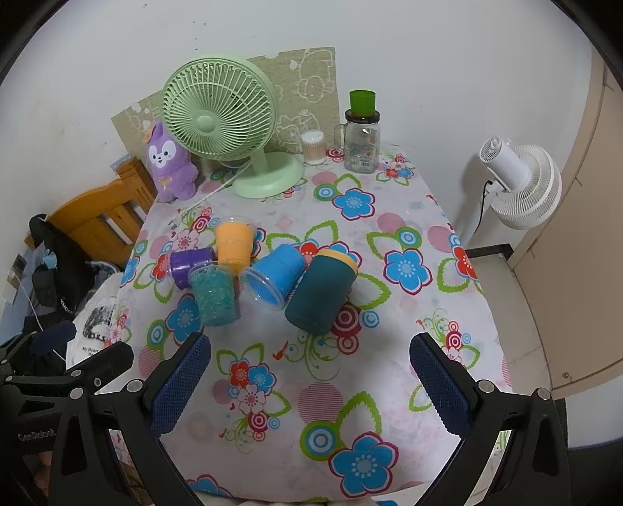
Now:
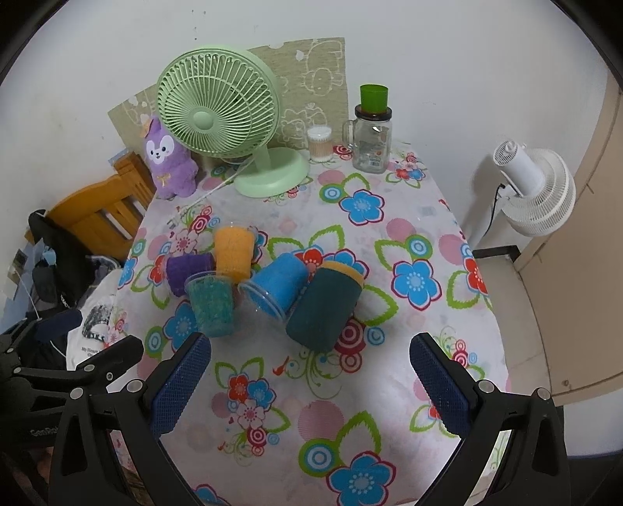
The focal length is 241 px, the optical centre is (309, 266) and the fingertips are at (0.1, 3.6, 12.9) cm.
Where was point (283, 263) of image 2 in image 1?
[281, 253]
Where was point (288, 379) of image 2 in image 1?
[287, 363]
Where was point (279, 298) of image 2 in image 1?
[278, 284]
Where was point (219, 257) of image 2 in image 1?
[220, 250]
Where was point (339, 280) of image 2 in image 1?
[334, 266]
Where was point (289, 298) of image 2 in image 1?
[287, 285]
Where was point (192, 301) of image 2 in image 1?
[194, 290]
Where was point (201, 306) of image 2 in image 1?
[204, 295]
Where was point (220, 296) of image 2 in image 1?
[222, 285]
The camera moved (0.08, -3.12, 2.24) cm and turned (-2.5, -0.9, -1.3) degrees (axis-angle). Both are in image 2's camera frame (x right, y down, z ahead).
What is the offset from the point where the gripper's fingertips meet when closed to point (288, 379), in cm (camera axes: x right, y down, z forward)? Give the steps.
In image 1: (287, 363)
Lens distortion: too large to triangulate
Depth by eye: about 28.9 cm
Right of the camera: about -2.8 cm
Down from the camera: about 14.9 cm
Offset = (right, down, depth) - fingertips = (-2.8, 14.9, 28.9) - (0.1, 3.6, 12.9) = (-2.9, 11.3, 16.0) cm
Between the fingers? no
